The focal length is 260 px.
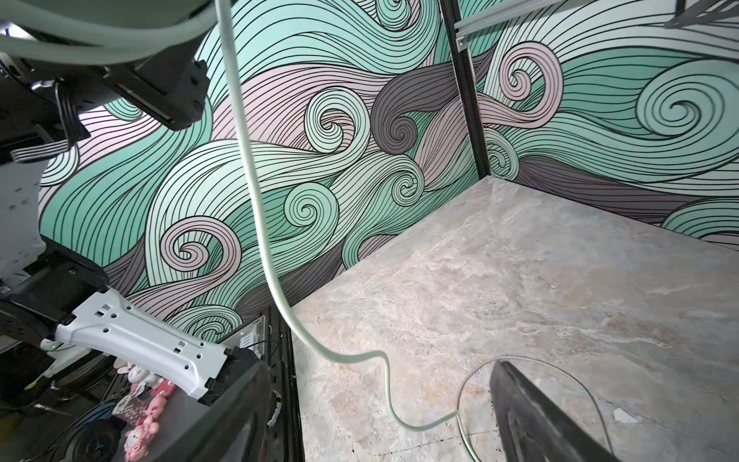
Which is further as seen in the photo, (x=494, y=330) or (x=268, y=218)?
(x=268, y=218)

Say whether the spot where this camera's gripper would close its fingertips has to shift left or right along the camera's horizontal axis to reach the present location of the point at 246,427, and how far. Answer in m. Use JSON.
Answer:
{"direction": "left", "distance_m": 0.039}

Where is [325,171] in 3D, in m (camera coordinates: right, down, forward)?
(-0.145, -0.139, 0.692)

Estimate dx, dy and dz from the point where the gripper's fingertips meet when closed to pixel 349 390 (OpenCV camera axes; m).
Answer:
(-0.054, 0.226, 0.375)

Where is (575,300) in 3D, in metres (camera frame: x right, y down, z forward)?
(0.322, 0.113, 0.430)

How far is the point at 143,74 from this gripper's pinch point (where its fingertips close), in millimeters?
211

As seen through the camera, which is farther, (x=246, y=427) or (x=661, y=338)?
(x=661, y=338)

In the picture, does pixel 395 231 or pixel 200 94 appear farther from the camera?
pixel 395 231

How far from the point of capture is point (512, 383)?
8.1 centimetres

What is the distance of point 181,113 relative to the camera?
0.190 metres

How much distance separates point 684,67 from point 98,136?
3.254ft

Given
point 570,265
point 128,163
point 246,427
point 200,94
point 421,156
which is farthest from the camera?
point 421,156

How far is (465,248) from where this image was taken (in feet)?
2.050

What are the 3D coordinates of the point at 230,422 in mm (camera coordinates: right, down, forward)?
(-40, 49, 69)

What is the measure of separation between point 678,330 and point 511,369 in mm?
448

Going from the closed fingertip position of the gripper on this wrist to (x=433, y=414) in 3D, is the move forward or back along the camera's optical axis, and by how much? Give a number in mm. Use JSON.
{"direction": "forward", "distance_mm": 294}

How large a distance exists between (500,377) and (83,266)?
52.7cm

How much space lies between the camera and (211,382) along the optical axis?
39.3 centimetres

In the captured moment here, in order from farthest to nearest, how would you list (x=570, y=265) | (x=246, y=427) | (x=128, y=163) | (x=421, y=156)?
(x=421, y=156) → (x=128, y=163) → (x=570, y=265) → (x=246, y=427)

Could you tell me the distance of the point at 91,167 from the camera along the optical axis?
52.0 centimetres

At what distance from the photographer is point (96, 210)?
546 mm

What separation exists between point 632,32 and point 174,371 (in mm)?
831

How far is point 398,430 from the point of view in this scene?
391 mm

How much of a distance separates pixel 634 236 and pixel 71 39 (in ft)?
2.339

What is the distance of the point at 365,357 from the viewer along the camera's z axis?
1.580ft

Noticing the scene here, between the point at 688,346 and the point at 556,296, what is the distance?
0.152 m

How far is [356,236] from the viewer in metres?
0.792
